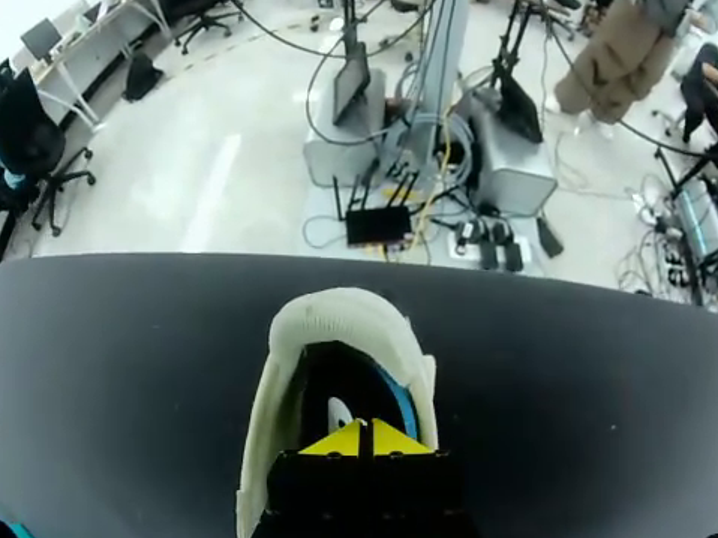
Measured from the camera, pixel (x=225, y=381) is 19.5 cm away.
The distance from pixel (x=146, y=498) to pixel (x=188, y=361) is 12.6 cm.
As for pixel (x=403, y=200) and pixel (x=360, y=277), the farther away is pixel (x=403, y=200).
